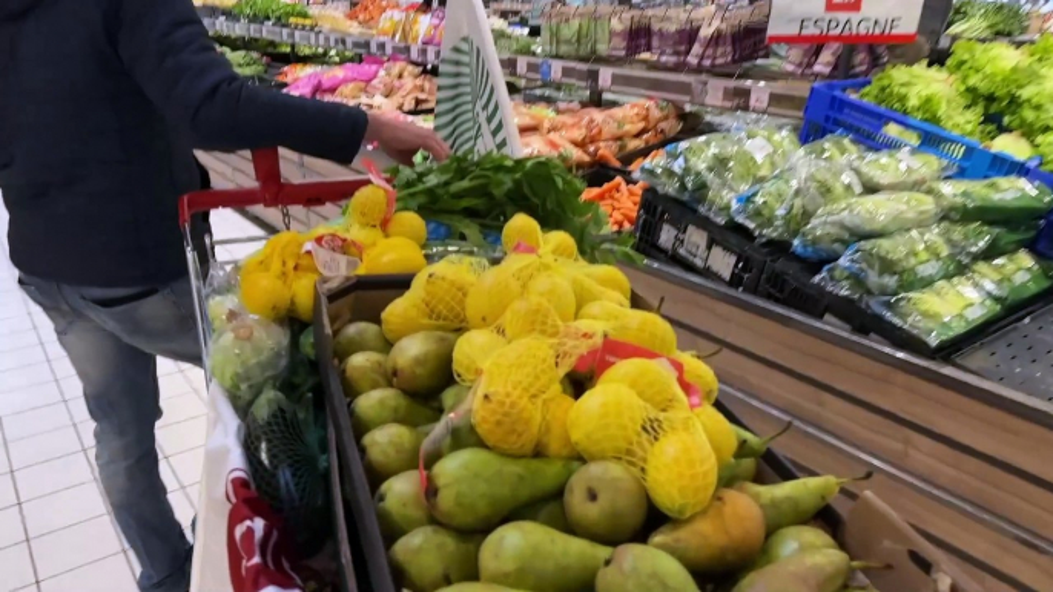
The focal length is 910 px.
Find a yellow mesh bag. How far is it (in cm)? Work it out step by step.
Position in the image: (646, 447)
Endpoints: (579, 399), (713, 493)
Size in pixels = √((713 − 579)² + (493 − 399)²) = 164 px
True size ≈ 10.9 cm
Distance from the camera = focal length × true size ÷ size in pixels = 910 × 10.9 ÷ 164 = 60.5 cm
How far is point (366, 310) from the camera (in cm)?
85.9
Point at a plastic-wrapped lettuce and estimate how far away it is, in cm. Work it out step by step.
Position in the image: (924, 255)
Endpoints: (820, 281), (1036, 230)
Size in pixels = √((1036 − 820)² + (281 − 230)²) = 222 px
True size ≈ 29.7 cm
Distance from the camera = focal length × true size ÷ size in pixels = 910 × 29.7 ÷ 222 = 121.7 cm
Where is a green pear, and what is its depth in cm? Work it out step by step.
Position in the image: (490, 486)
Endpoints: (425, 499), (579, 465)
Size in pixels = √((579 − 425)² + (499 − 465)²) = 158 px
True size ≈ 10.5 cm
Distance from the camera = focal length × true size ÷ size in pixels = 910 × 10.5 ÷ 158 = 60.5 cm
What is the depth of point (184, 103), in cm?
100.8
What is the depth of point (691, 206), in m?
1.464
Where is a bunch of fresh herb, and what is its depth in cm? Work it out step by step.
Position in the image: (504, 198)
Endpoints: (390, 174), (630, 235)
Size in pixels = √((630 − 390)² + (235 − 174)²) = 248 px
True size ≈ 30.5 cm
Distance from the camera = focal length × true size ÷ size in pixels = 910 × 30.5 ÷ 248 = 111.9 cm
